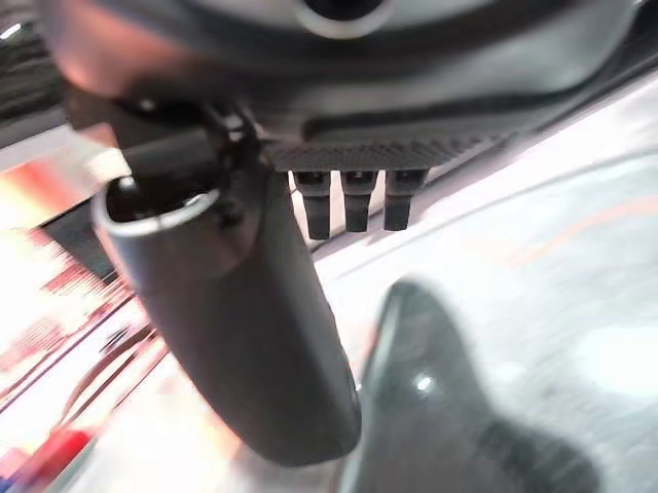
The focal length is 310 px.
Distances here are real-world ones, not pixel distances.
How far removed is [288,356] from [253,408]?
0.049 feet

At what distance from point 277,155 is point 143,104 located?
2.3 centimetres

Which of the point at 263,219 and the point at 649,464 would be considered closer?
the point at 263,219

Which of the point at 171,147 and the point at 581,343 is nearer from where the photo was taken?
the point at 171,147

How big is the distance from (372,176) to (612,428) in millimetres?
114

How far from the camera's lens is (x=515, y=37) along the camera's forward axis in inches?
1.60

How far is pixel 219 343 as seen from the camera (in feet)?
0.199

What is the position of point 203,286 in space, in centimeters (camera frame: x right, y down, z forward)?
(-2.2, 0.5, 5.4)

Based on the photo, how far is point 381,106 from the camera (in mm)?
48

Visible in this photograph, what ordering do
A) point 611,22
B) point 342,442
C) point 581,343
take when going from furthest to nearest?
point 581,343, point 342,442, point 611,22

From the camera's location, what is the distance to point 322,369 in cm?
7.4

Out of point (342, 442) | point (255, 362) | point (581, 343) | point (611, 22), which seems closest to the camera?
point (611, 22)

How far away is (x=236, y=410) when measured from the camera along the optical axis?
0.227 feet

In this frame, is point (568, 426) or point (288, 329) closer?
point (288, 329)

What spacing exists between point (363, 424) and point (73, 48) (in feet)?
0.647

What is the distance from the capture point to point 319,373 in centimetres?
7.3

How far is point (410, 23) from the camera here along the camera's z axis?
39mm

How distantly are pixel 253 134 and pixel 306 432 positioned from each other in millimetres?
70

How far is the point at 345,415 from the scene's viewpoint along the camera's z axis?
8.5cm

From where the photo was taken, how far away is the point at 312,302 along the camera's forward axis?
7.0cm

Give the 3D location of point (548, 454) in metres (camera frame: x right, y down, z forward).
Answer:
(0.073, 0.067, 0.103)

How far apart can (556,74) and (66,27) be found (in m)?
0.067

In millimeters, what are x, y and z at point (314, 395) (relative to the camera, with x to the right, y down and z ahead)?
(-4, 34, 75)
